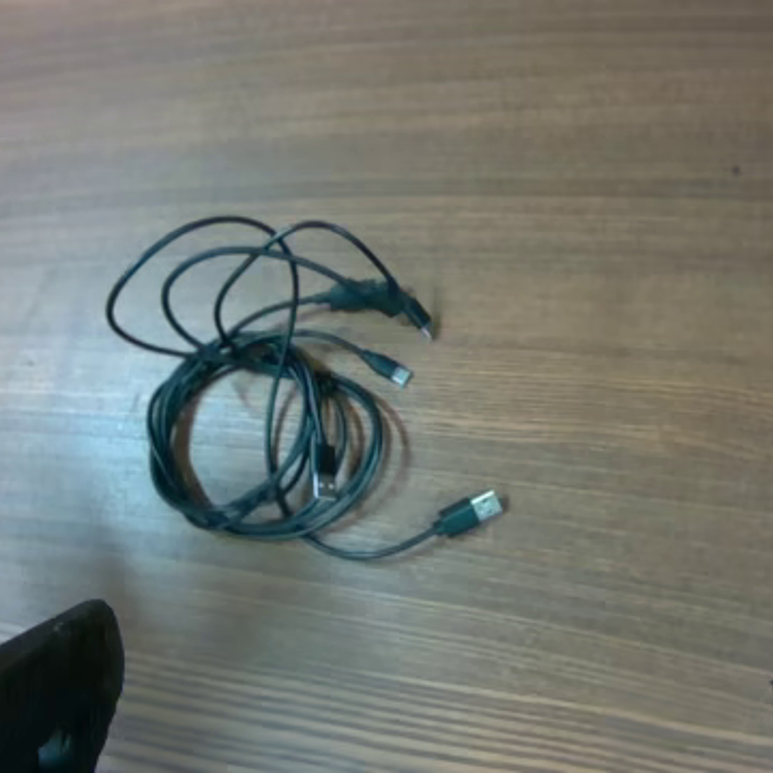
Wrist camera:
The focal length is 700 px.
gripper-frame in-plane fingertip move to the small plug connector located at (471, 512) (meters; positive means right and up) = [0.004, -0.127]
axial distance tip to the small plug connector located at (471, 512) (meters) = 0.213
